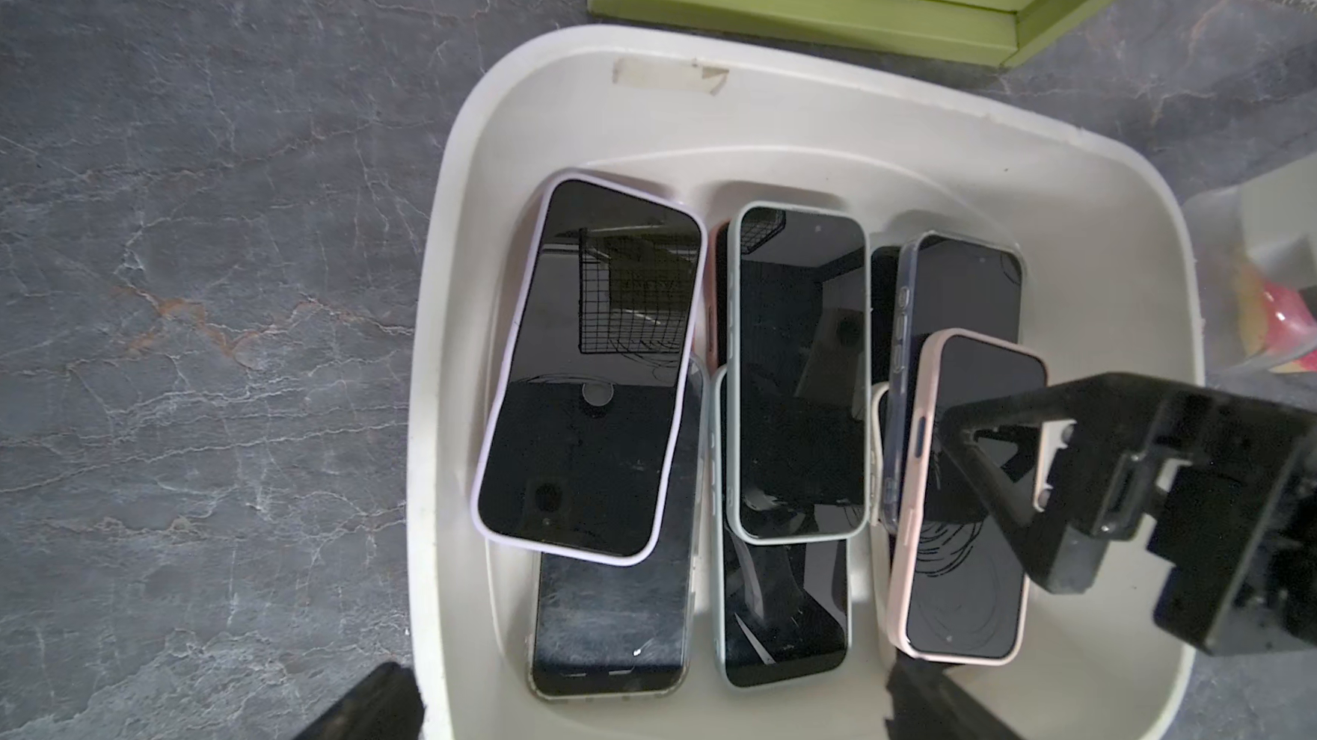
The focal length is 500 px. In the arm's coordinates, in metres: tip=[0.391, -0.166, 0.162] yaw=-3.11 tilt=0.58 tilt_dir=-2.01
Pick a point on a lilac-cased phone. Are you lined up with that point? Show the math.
Lilac-cased phone: at (589, 371)
Going straight down, the gripper lands at: (574, 548)
Offset right in the image ≈ 0.008 m
Offset up in the image ≈ 0.065 m
Image right, in the arm's axes = (cos(yaw), sin(yaw)) = (cos(-3.11), sin(-3.11)) = (-1.000, -0.032)
Image up, in the arm's axes = (-sin(yaw), cos(yaw)) = (0.032, -1.000)
Move = offset right * image right + offset up * image up = 0.008 * (-1.000, -0.032) + 0.065 * (0.032, -1.000) = (-0.006, -0.065) m
New position = tip + move = (0.391, -0.166) + (-0.006, -0.065) = (0.385, -0.231) m
Length of the move = sqrt((-0.006)^2 + (-0.065)^2) = 0.065 m
Lined up (within 0.02 m)? 0.065 >= 0.02, so no
